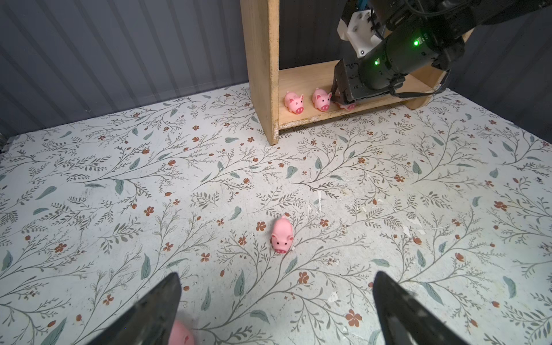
1. Less than 40 inches from the camera: is that where the corner pig @ (294,102) is? Write 1 for yes and 0 for no.
1
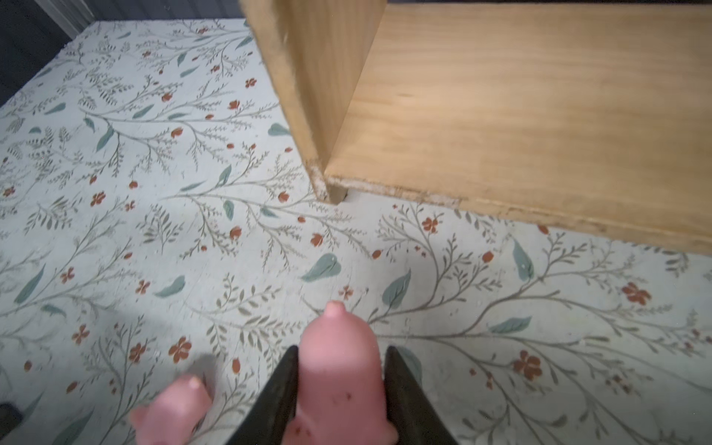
2. Less than 6 inches from the camera: is that where point (109,107) is? Write 1 for yes and 0 for no.
0
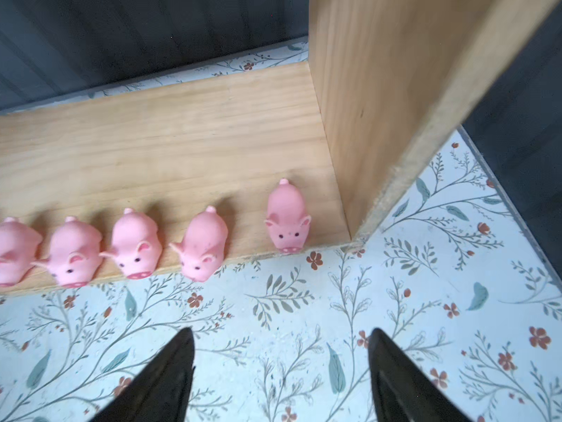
3. Less than 20 inches from the camera: is that where the end pig @ (287,219) is? Write 1 for yes and 0 for no.
1
